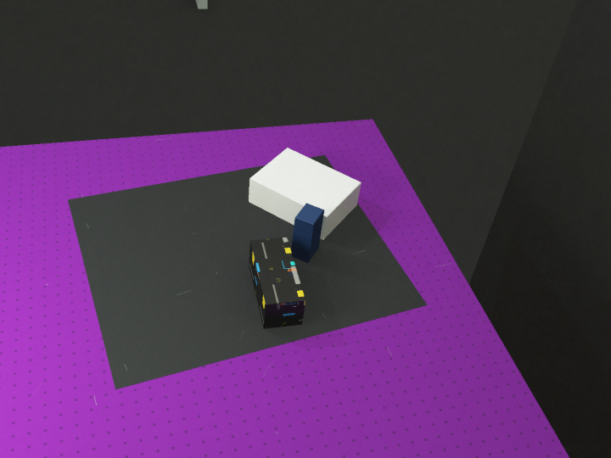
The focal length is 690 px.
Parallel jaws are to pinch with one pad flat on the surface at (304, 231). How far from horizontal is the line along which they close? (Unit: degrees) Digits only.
0
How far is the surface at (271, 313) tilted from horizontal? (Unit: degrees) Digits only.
90
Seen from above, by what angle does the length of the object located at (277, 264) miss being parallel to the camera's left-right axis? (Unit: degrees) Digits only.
77
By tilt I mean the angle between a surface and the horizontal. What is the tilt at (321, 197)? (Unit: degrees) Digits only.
0
